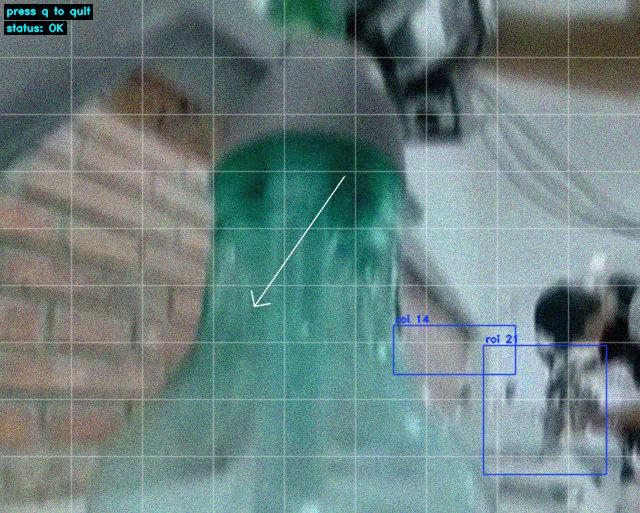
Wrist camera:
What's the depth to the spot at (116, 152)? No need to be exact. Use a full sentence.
Seen from the camera, the spot at (116, 152) lies at a depth of 20 inches.

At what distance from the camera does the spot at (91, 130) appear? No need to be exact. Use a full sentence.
The estimated depth of the spot at (91, 130) from the camera is 18 inches.

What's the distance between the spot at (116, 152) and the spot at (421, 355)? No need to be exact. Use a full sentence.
The direct distance between the spot at (116, 152) and the spot at (421, 355) works out to 62 inches.

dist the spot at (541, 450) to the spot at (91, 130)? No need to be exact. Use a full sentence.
The straight-line distance between the spot at (541, 450) and the spot at (91, 130) is 45 inches.

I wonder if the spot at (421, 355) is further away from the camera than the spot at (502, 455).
yes

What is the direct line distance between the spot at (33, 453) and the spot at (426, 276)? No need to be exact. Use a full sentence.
The straight-line distance between the spot at (33, 453) and the spot at (426, 276) is 62 inches.

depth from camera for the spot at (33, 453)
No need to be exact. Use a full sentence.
The spot at (33, 453) appears at a camera distance of 12 inches.

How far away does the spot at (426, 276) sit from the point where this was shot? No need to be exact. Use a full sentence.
From the viewpoint of this photo, the spot at (426, 276) is 65 inches away.

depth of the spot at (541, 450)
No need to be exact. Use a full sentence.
The distance between the lens and the spot at (541, 450) is 30 inches.

